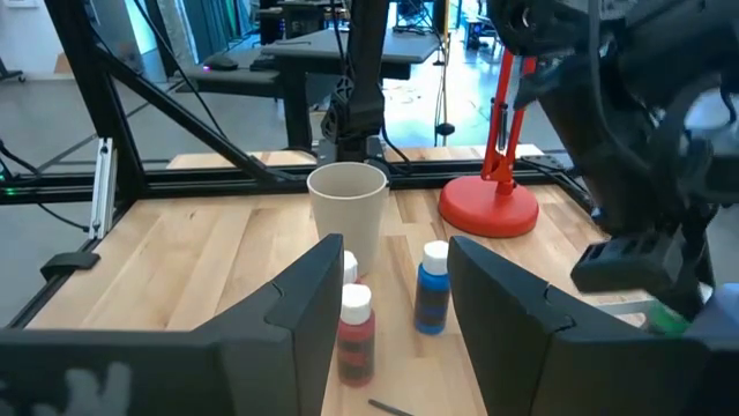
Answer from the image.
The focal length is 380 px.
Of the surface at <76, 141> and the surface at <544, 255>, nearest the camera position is the surface at <544, 255>.
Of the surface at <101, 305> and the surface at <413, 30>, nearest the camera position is the surface at <101, 305>.
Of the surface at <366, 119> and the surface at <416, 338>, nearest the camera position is the surface at <416, 338>.
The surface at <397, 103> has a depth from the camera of 372cm.
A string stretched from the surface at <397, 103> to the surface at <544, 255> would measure 342cm.
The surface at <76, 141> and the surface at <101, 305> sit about 326cm from each other.
